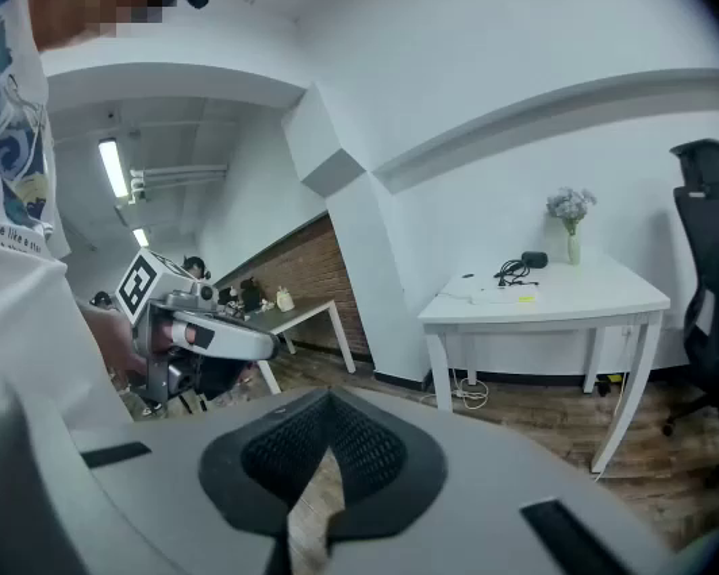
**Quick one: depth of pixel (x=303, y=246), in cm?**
208.5

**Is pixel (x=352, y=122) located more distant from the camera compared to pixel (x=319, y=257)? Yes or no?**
No

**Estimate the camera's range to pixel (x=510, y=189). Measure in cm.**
88.3

